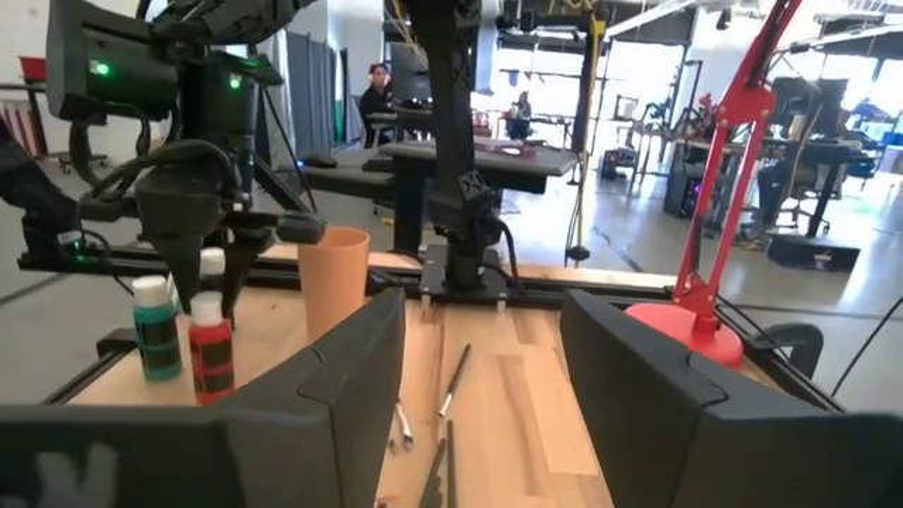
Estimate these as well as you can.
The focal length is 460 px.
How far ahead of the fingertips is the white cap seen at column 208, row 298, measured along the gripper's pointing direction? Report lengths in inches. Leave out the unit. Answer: 9.6
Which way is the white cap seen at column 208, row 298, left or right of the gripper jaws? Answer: left
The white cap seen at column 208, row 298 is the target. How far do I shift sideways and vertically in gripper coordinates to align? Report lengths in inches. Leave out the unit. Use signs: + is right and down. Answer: [-8.3, 4.3]
